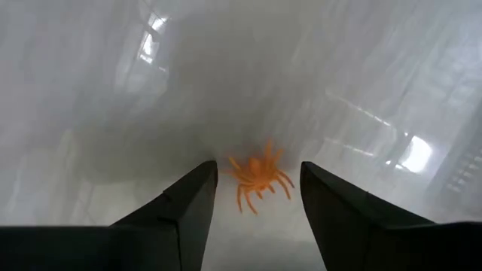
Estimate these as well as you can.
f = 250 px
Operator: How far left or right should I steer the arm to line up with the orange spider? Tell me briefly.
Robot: About 0.4 centimeters left.
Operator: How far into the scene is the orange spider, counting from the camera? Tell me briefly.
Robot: It's about 10.9 centimeters away.
